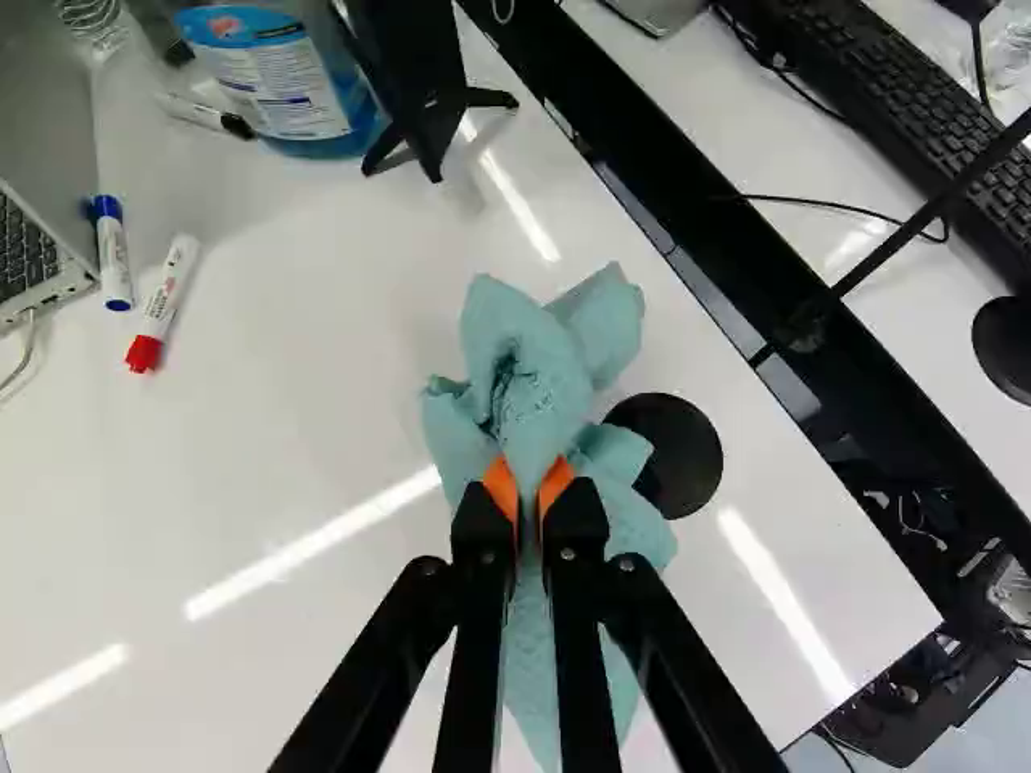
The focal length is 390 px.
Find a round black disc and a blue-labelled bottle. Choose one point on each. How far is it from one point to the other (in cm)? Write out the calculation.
Round black disc: pixel (675, 453), depth ≈ 27.3 cm
Blue-labelled bottle: pixel (273, 73), depth ≈ 27.6 cm
Offset across the image ≈ 40.3 cm
Depth offset = 27.6 − 27.3 = 0.3 cm
Straight-line distance = √(offset across the image² + depth offset²) = √(40.3² + 0.3²) = 40.3 cm
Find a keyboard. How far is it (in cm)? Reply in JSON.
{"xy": [901, 113], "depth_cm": 30.0}
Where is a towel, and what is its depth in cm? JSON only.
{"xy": [542, 395], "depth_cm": 15.3}
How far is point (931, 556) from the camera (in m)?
0.713
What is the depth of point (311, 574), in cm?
26.4
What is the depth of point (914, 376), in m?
0.279
